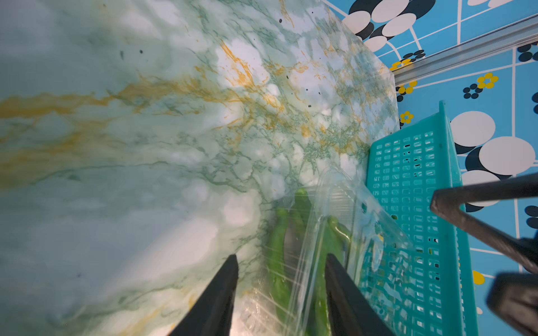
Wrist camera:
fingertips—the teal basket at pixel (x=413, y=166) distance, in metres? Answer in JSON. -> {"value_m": 0.239}
